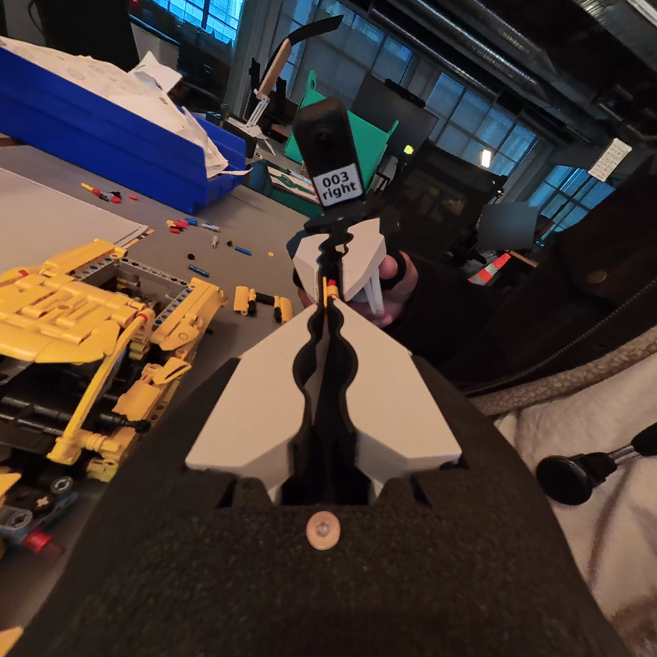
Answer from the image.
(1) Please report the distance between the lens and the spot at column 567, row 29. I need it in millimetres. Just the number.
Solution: 3538
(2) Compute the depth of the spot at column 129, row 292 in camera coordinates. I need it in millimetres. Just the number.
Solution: 247
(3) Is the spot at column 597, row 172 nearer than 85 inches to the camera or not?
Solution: No.
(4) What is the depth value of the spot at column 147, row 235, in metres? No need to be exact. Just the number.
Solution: 0.36
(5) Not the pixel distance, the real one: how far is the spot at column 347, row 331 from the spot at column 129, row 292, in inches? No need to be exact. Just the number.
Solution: 9
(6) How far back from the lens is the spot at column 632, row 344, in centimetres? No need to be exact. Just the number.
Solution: 20
